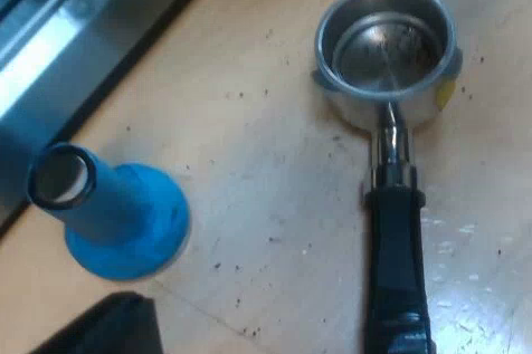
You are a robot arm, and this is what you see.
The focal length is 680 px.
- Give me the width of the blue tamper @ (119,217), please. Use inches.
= 1.8
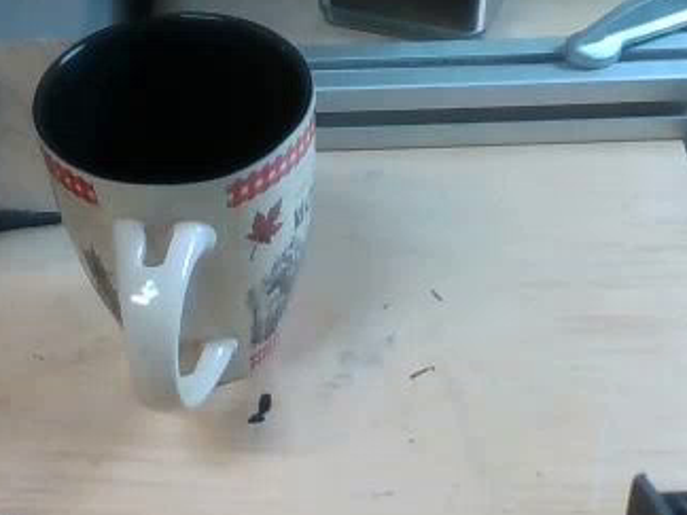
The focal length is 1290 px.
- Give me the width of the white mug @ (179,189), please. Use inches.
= 2.9
